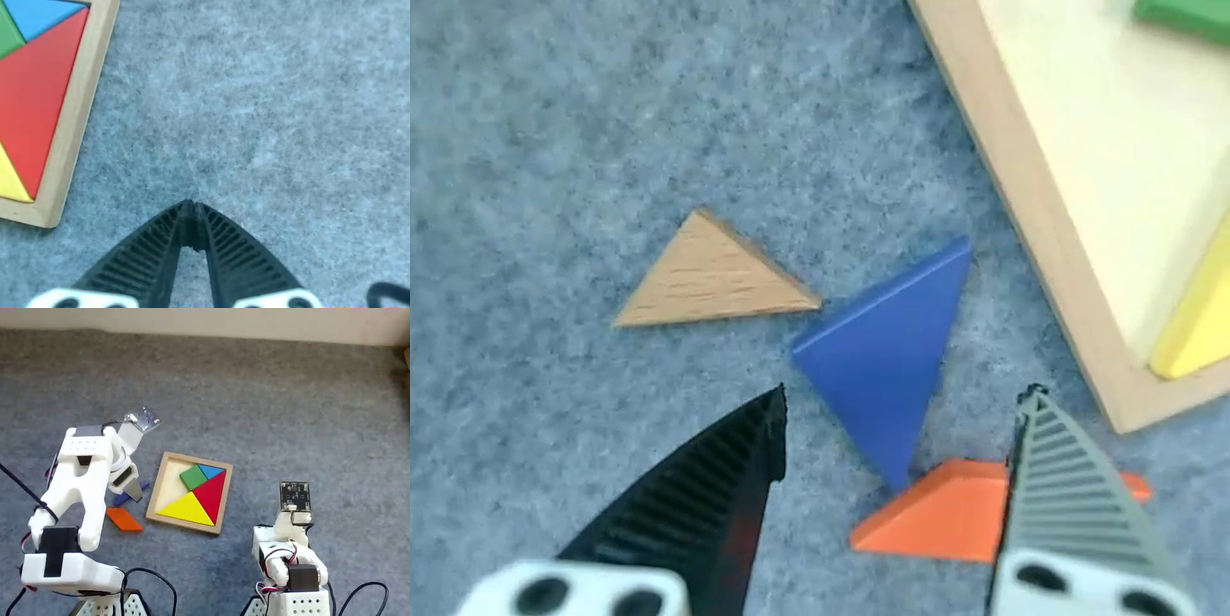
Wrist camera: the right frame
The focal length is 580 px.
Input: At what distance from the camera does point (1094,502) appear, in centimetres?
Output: 8.7
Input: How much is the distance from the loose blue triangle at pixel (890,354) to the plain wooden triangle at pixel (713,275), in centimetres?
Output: 4.3
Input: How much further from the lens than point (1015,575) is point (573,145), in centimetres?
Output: 5.3
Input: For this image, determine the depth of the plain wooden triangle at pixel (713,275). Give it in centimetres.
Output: 12.5
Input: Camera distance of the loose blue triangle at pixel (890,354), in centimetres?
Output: 13.0
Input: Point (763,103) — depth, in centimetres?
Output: 12.1
